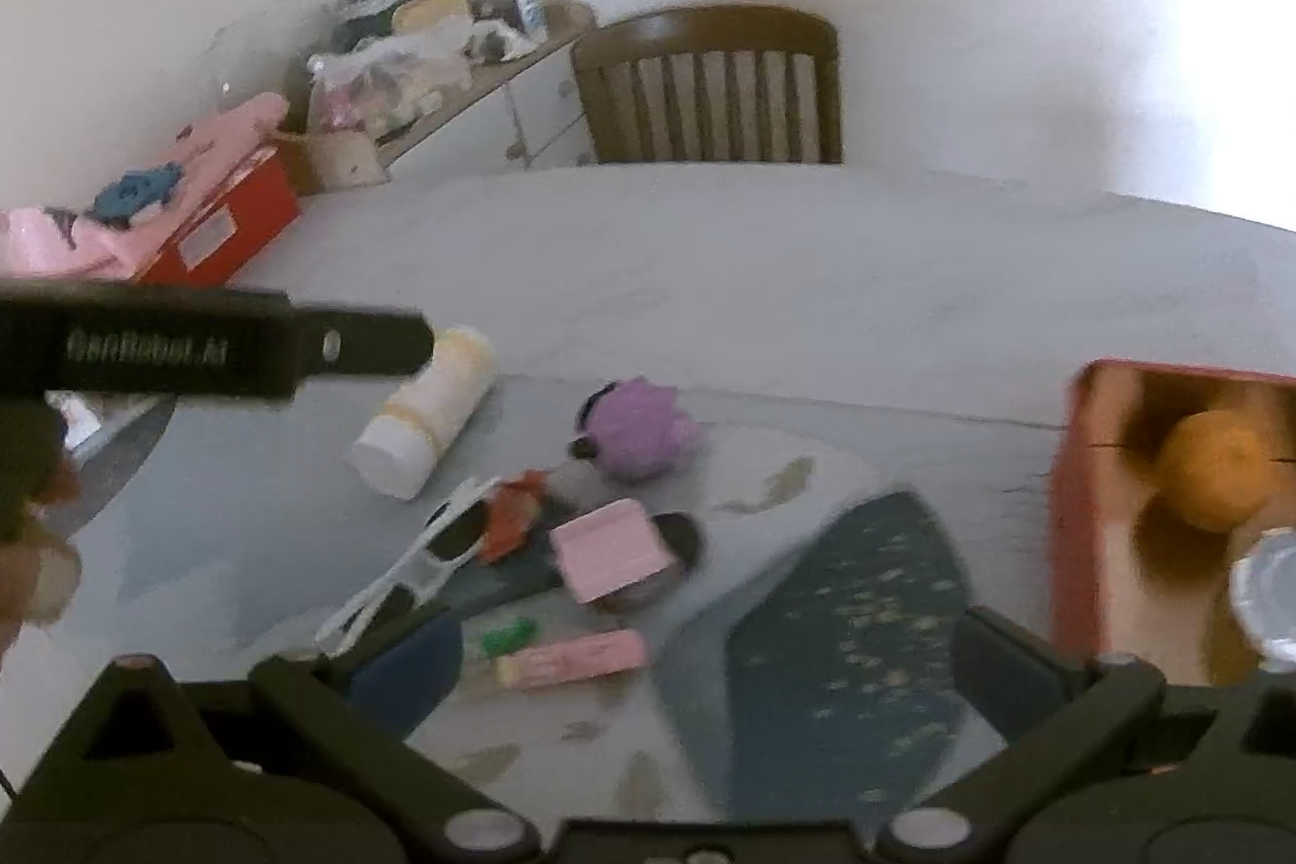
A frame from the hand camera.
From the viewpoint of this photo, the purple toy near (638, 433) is 13.8 in away.
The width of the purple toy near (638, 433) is 1.9 in.
